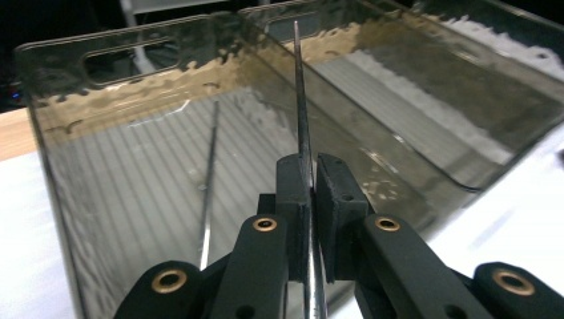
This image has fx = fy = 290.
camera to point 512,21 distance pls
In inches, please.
14.9 in
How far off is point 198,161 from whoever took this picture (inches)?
9.9 in
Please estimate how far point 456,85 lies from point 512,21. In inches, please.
6.7 in
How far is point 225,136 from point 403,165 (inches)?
6.3 in
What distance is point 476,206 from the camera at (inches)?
9.8 in
